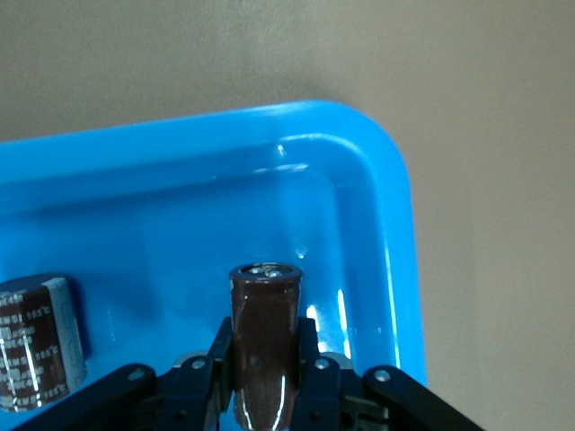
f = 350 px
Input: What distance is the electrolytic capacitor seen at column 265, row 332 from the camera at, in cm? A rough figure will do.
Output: 13
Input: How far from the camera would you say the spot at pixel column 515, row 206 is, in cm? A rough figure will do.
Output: 17
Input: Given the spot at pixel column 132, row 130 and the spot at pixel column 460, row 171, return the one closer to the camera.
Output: spot at pixel column 132, row 130
